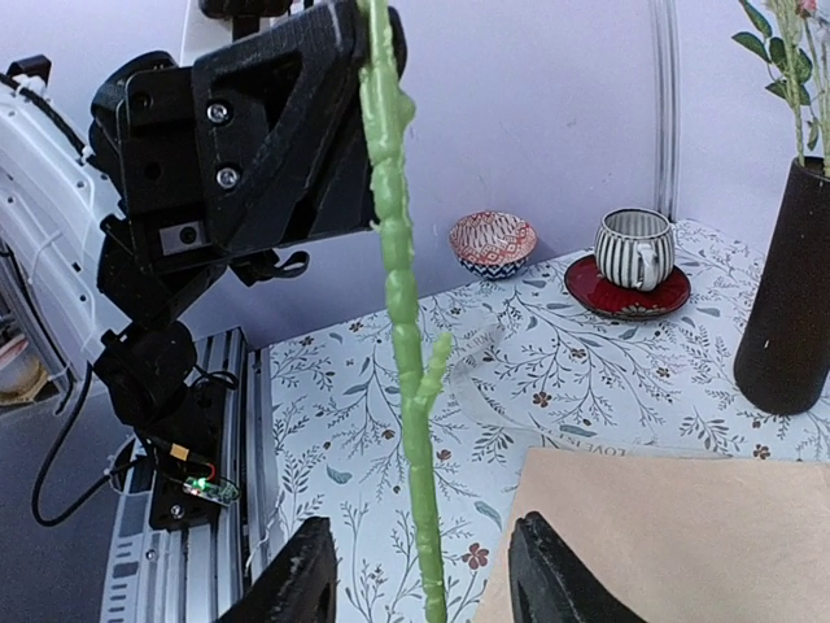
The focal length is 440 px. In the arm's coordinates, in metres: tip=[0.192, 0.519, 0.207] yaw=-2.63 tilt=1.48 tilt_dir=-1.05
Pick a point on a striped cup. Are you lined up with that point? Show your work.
Striped cup: pixel (636, 239)
Spot straight below the gripper: below the image
Gap right in the image ≈ 0.228 m
Gap up in the image ≈ 0.364 m
Image right, in the arm's axes = (cos(yaw), sin(yaw)) = (cos(-2.63), sin(-2.63)) = (-0.872, -0.490)
Image up, in the arm's axes = (-sin(yaw), cos(yaw)) = (0.490, -0.872)
Move = gap right × image right + gap up × image up = 0.228 × (-0.872, -0.490) + 0.364 × (0.490, -0.872) = (-0.020, -0.429) m
Target = tip + move = (0.192, 0.519) + (-0.020, -0.429) = (0.172, 0.090) m
Length of the move = √((-0.020)² + (-0.429)²) = 0.429 m
Lined up (within 0.02 m)? 0.429 ≥ 0.02, so no
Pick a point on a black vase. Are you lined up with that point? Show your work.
Black vase: pixel (782, 360)
Spot straight below the gripper: below the image
Gap right in the image ≈ 0.282 m
Gap up in the image ≈ 0.159 m
Image right, in the arm's axes = (cos(yaw), sin(yaw)) = (cos(-2.63), sin(-2.63)) = (-0.872, -0.490)
Image up, in the arm's axes = (-sin(yaw), cos(yaw)) = (0.490, -0.872)
Move = gap right × image right + gap up × image up = 0.282 × (-0.872, -0.490) + 0.159 × (0.490, -0.872) = (-0.168, -0.277) m
Target = tip + move = (0.192, 0.519) + (-0.168, -0.277) = (0.024, 0.242) m
Length of the move = √((-0.168)² + (-0.277)²) = 0.324 m
Lined up (within 0.02 m)? 0.324 ≥ 0.02, so no
